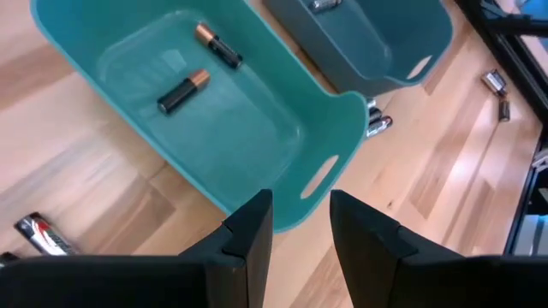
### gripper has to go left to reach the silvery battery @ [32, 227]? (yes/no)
Yes.

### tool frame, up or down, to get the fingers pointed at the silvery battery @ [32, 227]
Down.

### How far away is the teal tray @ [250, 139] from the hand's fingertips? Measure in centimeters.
15.5 cm.

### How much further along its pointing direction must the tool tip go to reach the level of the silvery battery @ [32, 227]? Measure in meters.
0.050 m.

